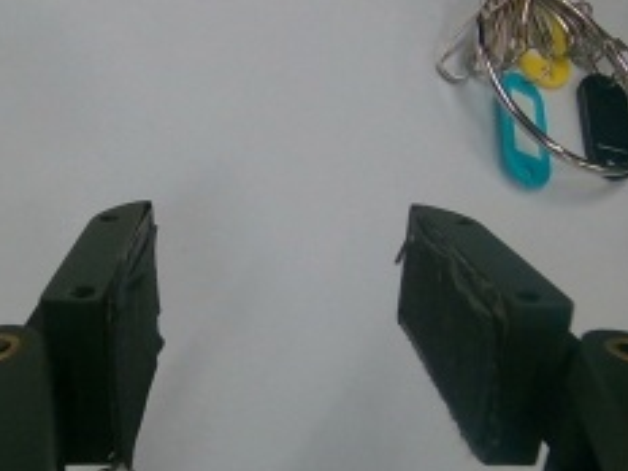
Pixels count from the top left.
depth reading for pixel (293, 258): 18.3 centimetres.
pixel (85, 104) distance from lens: 18.1 centimetres.
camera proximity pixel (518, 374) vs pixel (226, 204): Pixel (518, 374).
